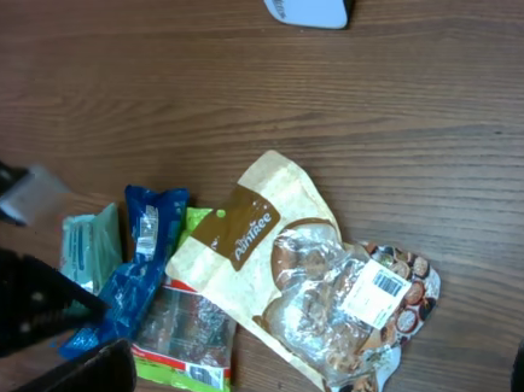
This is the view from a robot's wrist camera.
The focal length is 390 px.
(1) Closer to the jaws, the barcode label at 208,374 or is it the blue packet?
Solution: the barcode label
